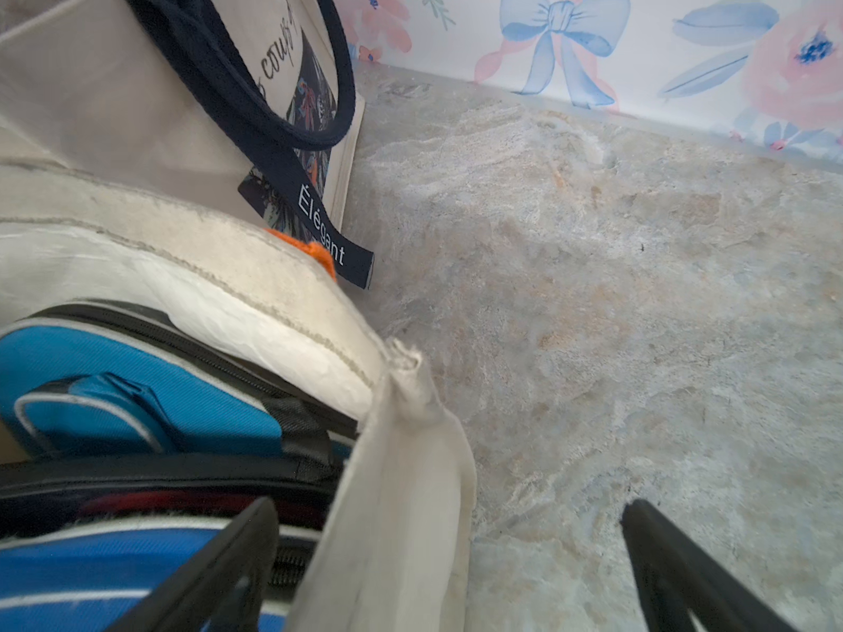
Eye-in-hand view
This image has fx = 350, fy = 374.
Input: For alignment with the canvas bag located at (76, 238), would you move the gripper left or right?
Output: Left
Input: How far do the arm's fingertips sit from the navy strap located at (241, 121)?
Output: 22.3 cm
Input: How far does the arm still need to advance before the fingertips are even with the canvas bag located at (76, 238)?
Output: 7.5 cm
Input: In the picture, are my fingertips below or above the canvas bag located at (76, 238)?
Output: Below
